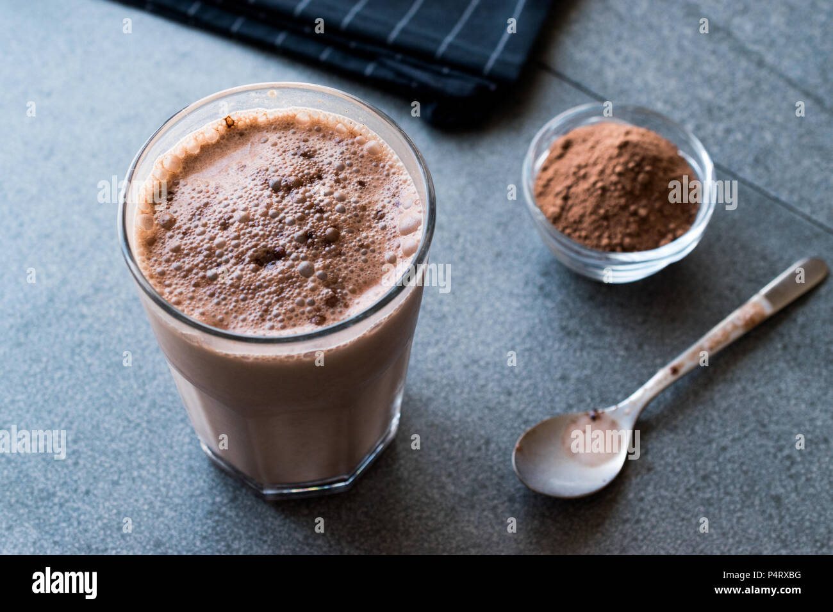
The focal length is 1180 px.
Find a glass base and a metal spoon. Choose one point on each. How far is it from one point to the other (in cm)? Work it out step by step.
Glass base: pixel (307, 485), depth ≈ 39.5 cm
Metal spoon: pixel (607, 450), depth ≈ 40.5 cm
Offset in the image plane ≈ 10.3 cm
Depth offset = 40.5 − 39.5 = 1.0 cm
Total distance = √(offset in the image plane² + depth offset²) = √(10.3² + 1.0²) = 10.3 cm
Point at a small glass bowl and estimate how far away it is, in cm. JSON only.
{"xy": [605, 258], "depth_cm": 42.3}
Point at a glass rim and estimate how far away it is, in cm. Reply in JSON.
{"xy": [277, 338], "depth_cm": 30.3}
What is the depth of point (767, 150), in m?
0.480
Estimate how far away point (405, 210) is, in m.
0.344
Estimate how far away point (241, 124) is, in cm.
35.8
